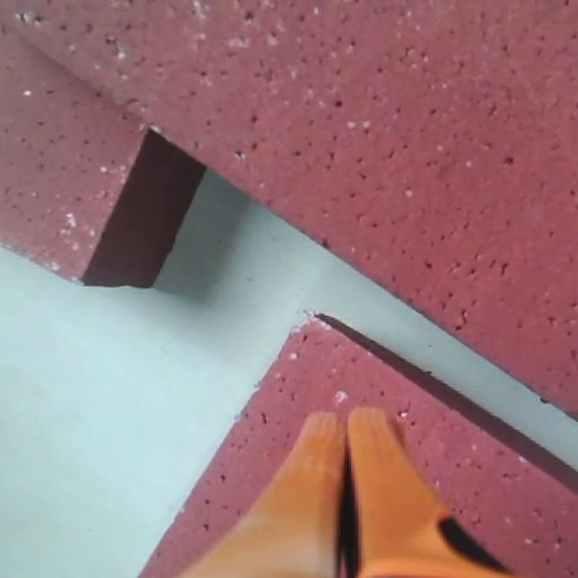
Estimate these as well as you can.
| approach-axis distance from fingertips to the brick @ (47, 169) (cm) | 11.6 |
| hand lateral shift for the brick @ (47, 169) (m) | left 0.100 |
